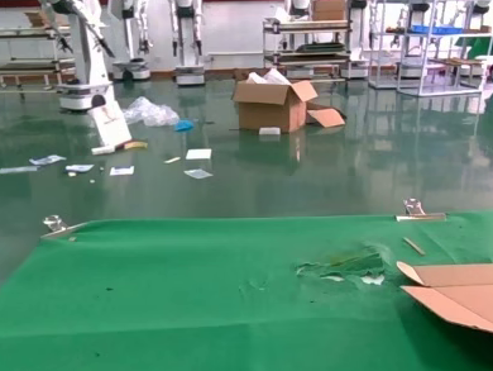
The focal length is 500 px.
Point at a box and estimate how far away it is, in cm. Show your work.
Location: (266, 104)
Edges: (238, 106), (305, 106)
Size in pixels = 305 - 238 = 67 px
True size ≈ 54.1 cm
Depth = focal length · true size / size in pixels = 500 · 54.1 / 67 = 403.7 cm
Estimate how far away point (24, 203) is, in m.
2.785
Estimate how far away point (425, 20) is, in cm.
462.9
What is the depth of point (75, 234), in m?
0.773
